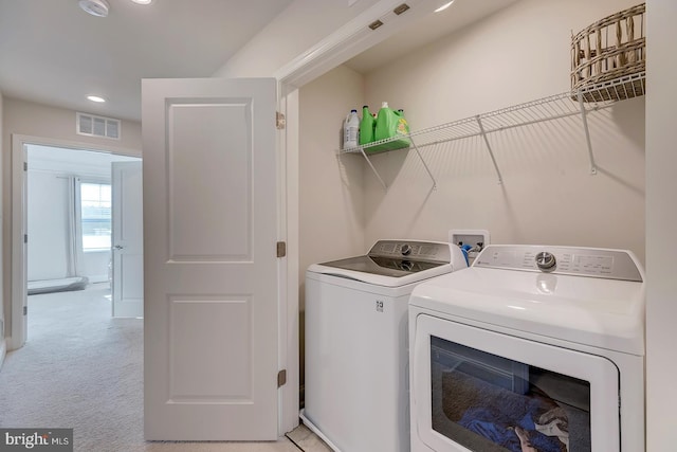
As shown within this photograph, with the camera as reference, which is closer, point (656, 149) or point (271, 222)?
point (656, 149)

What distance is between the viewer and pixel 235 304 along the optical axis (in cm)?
163

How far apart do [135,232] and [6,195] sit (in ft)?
3.84

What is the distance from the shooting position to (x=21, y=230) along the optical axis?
9.41ft

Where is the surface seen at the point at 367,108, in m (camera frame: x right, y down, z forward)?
(0.20, -0.81, 2.10)

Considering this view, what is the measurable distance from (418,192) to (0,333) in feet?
12.3

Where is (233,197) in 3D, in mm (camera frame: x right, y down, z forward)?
(-562, -153, 1623)

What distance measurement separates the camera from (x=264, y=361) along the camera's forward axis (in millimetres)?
1640

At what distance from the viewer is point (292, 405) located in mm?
1737

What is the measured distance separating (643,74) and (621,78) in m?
0.06

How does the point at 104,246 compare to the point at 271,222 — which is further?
the point at 104,246

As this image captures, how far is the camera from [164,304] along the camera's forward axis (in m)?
1.62

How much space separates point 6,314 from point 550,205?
4.42 meters

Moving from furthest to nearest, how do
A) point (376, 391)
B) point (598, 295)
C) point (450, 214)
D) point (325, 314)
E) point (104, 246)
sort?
1. point (104, 246)
2. point (450, 214)
3. point (325, 314)
4. point (376, 391)
5. point (598, 295)

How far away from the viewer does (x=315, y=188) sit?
2.01 metres

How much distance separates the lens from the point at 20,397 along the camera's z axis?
2053 mm

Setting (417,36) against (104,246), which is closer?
(417,36)

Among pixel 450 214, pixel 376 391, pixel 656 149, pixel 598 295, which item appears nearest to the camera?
pixel 656 149

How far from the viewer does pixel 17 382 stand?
7.38 feet

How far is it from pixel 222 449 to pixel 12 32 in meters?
2.73

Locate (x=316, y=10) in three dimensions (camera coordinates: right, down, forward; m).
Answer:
(-0.10, -1.04, 1.46)

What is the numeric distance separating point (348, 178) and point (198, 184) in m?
1.03

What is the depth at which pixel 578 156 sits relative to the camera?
56.3 inches
